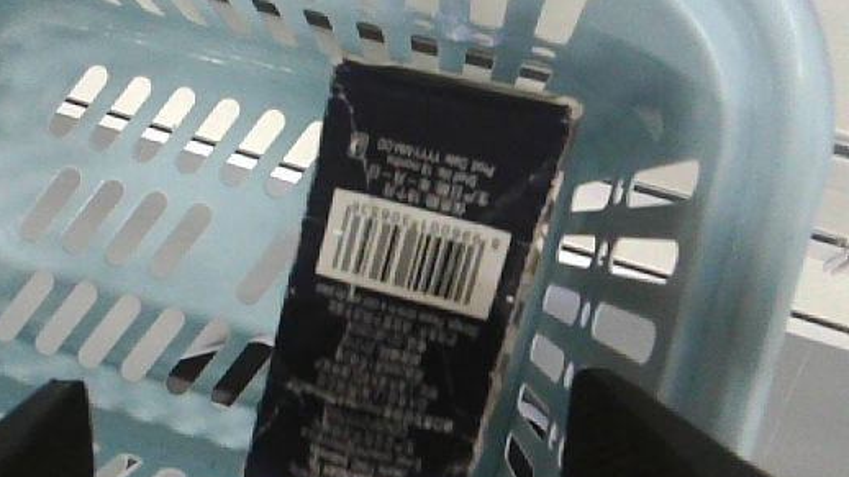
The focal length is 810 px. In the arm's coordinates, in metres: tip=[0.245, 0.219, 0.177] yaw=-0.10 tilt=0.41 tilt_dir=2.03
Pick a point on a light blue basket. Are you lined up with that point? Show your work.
Light blue basket: pixel (64, 66)
Spot straight below the gripper: (342, 411)
Error right in the image ~ -0.139 m
Error up in the image ~ 0.087 m
Image right, in the arm's axes = (cos(yaw), sin(yaw)) = (cos(-0.10), sin(-0.10)) = (0.995, -0.100)
Image up, in the arm's axes = (-sin(yaw), cos(yaw)) = (0.100, 0.995)
Move = error right * image right + error up * image up = -0.139 * (0.995, -0.100) + 0.087 * (0.100, 0.995) = (-0.130, 0.100) m
New position = tip + move = (0.245, 0.219) + (-0.130, 0.100) = (0.115, 0.319) m
Distance to move = sqrt((-0.130)**2 + 0.100**2) = 0.164 m
Lined up (within 0.02 m)? 0.164 >= 0.02, so no
